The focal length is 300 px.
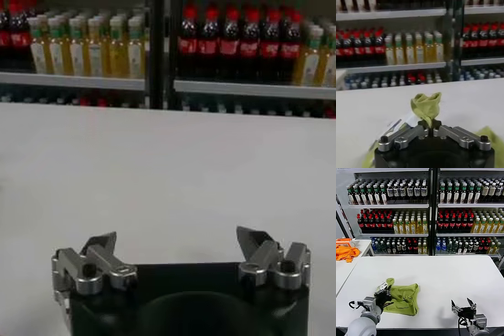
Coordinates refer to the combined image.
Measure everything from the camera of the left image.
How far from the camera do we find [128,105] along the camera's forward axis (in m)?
1.301

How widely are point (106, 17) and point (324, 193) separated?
101.1 cm

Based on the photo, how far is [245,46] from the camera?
1.040 m

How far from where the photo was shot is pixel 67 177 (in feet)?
1.397

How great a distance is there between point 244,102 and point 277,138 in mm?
788

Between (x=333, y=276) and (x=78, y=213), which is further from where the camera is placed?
(x=78, y=213)

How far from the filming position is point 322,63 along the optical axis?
1042mm

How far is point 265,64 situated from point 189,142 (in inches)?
27.53

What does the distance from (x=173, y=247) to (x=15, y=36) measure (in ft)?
3.631

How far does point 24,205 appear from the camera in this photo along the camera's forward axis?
1.220 ft

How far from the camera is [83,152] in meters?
0.486

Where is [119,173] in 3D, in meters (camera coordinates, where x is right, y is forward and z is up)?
(-0.069, 0.438, -0.007)

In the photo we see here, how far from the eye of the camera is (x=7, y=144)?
0.504 m

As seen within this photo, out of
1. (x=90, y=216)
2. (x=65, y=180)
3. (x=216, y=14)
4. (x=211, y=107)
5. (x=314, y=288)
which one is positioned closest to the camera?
(x=314, y=288)

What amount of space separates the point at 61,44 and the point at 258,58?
707 millimetres

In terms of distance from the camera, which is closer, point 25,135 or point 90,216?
point 90,216

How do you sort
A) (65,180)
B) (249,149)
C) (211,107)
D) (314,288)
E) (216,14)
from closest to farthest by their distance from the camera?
1. (314,288)
2. (65,180)
3. (249,149)
4. (216,14)
5. (211,107)

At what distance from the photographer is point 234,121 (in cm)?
60.8

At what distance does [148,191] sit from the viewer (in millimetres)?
402

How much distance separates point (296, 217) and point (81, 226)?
25.4 cm

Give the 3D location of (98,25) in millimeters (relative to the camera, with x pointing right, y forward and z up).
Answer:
(-246, 1069, 499)

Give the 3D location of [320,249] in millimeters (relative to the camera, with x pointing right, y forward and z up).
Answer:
(163, 320, -87)

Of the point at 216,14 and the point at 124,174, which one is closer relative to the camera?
the point at 124,174
